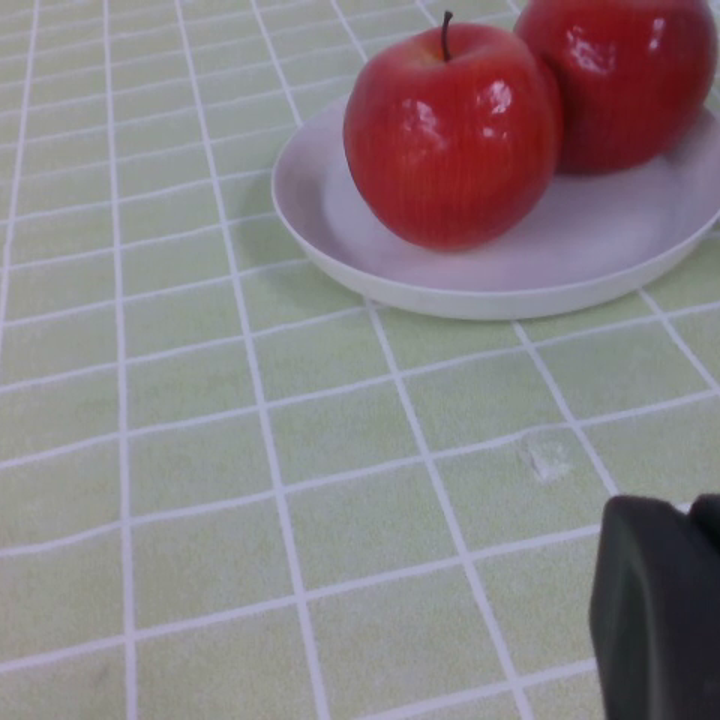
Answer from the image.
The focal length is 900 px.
If the white plate at (602, 236) were slid sideways to the farther side edge of the photo, which edge would it reach, right or left?
1) left 2) right
1) left
Of the left or right border of the picture, which does the white plate at (602, 236) sit nearer to?
1) right 2) left
1) right
